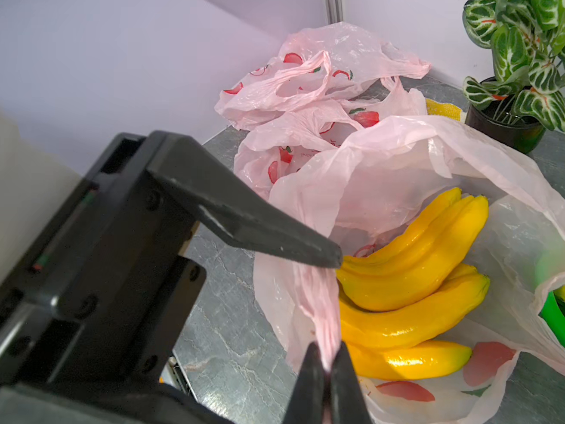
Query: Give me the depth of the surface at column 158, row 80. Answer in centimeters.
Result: 61.1
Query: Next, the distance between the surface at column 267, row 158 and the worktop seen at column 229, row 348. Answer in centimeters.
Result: 27.4
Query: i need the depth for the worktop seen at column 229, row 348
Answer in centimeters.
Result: 43.1
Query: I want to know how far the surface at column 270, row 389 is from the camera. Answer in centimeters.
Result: 38.9
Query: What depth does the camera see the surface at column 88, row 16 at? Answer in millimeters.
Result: 499
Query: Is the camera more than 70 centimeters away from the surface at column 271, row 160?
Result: no
